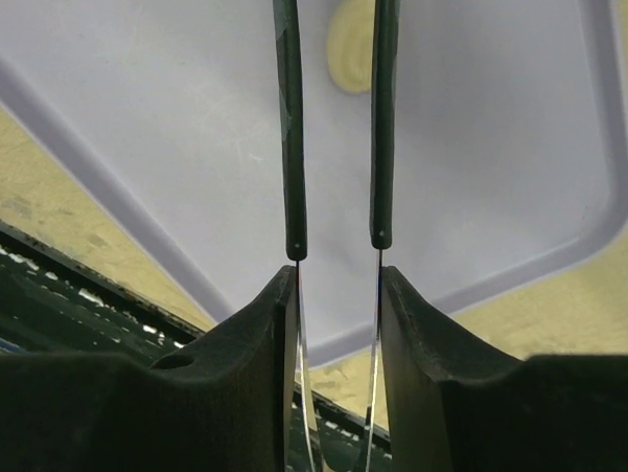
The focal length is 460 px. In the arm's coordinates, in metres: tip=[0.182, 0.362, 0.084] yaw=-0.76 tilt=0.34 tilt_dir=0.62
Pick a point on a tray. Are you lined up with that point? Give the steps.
Tray: pixel (122, 55)
Going straight down, the gripper lands at: (330, 179)
Gap right in the picture ≈ -0.079 m
Gap up in the picture ≈ 0.057 m
Picture right, in the arm's axes = (cos(yaw), sin(yaw)) = (cos(-0.76), sin(-0.76)) = (0.725, -0.689)
Picture up, in the arm's axes = (-sin(yaw), cos(yaw)) = (0.689, 0.725)
Move = gap right × picture right + gap up × picture up = -0.079 × (0.725, -0.689) + 0.057 × (0.689, 0.725) = (-0.018, 0.096) m
New position = tip + move = (0.182, 0.362) + (-0.018, 0.096) = (0.164, 0.458) m
Length of the move = √((-0.018)² + 0.096²) = 0.098 m
Lined up (within 0.02 m)? 0.098 ≥ 0.02, so no
